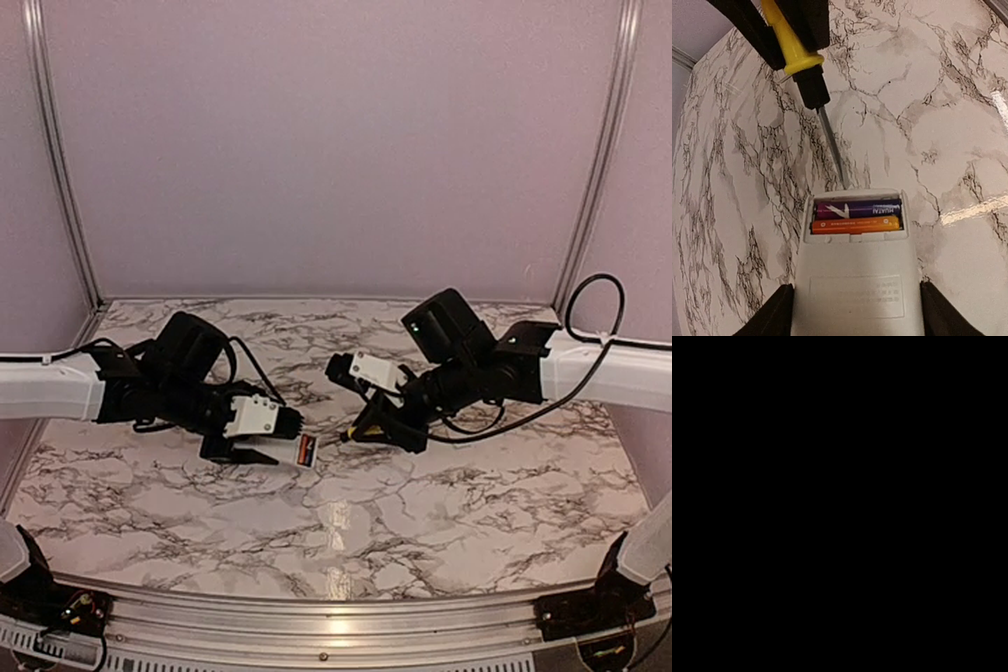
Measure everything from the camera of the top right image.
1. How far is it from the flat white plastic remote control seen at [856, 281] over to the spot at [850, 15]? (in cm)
35.8
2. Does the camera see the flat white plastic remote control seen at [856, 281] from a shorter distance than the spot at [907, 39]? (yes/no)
yes
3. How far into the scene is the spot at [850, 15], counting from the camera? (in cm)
31.2
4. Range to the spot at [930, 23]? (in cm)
24.0
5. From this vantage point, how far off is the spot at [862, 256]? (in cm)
9.5
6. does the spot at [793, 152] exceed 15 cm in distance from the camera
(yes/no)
yes
